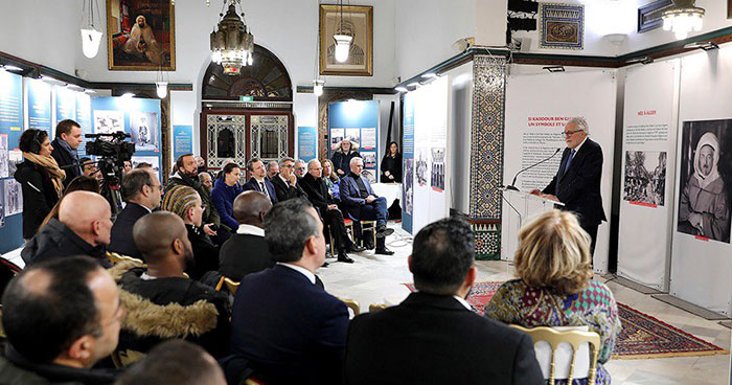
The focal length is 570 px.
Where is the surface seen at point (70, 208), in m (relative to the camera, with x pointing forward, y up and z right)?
(3.20, -0.09, -1.64)

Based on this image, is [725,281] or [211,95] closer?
[725,281]

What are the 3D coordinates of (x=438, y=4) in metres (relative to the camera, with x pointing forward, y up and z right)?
(9.67, 3.16, 1.22)

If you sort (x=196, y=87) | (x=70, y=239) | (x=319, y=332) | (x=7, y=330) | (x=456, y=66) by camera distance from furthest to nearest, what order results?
(x=196, y=87)
(x=456, y=66)
(x=70, y=239)
(x=319, y=332)
(x=7, y=330)

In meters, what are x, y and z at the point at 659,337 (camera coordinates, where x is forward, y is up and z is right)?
(4.98, -1.26, 2.54)

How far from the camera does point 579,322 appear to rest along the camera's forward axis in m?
2.23

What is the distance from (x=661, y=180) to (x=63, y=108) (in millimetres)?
10315

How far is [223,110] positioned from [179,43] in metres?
1.77

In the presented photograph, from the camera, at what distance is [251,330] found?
2.14 metres

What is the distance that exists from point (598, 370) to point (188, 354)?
1.85 metres

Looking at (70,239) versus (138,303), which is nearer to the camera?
(138,303)

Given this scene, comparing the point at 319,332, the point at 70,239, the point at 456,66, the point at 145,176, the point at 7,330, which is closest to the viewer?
the point at 7,330

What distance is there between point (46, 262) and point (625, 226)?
7094 millimetres

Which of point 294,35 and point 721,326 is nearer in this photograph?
point 721,326

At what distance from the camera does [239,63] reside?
626 centimetres

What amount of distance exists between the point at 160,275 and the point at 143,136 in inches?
438

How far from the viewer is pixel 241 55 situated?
6172 mm

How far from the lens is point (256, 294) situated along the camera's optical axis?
217cm

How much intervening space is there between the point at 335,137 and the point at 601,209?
8.36 meters

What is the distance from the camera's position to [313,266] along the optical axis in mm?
2342

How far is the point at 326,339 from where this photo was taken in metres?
2.08

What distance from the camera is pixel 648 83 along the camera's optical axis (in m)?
6.89

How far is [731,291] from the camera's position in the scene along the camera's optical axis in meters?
5.58
